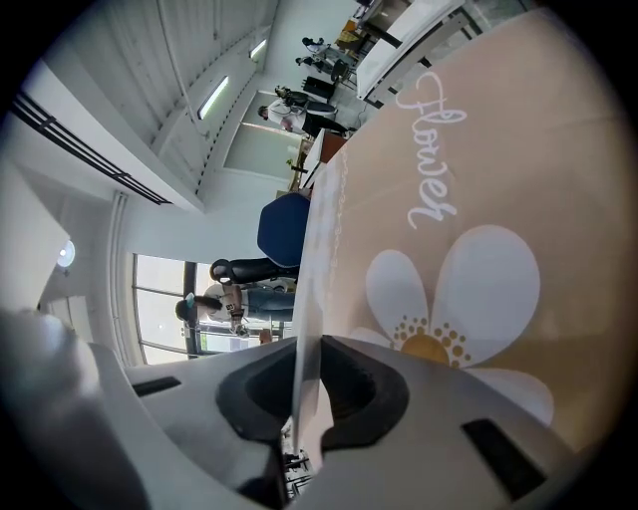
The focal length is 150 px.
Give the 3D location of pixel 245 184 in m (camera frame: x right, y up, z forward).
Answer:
(-1.764, 1.807, 3.192)

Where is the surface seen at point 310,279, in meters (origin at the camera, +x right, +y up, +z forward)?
(-0.018, -0.041, 0.313)

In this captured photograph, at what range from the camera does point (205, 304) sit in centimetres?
108.3

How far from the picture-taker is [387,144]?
0.14 m

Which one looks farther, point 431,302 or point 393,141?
point 393,141

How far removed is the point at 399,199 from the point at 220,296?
1.46 metres

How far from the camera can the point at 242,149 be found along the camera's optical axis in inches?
123.92

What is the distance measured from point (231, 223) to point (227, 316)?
2.65 m

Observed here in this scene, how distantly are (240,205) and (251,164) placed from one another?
3.763 ft

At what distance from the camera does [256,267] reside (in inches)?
39.73

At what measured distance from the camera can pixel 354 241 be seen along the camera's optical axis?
0.18 meters

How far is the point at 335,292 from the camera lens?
8.31 inches

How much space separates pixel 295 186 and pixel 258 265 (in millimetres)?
2885

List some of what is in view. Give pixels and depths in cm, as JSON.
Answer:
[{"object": "printed daisy", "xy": [448, 299], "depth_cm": 7.4}]

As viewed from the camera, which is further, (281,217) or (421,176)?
(281,217)

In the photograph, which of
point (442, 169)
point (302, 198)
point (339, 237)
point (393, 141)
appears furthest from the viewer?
point (302, 198)

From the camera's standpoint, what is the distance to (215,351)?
10.254 feet

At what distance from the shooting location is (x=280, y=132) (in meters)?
3.48
